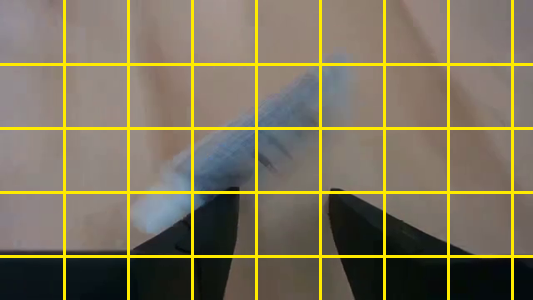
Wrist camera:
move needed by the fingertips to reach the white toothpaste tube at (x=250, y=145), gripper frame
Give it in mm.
17 mm left / 16 mm up / 18 mm forward
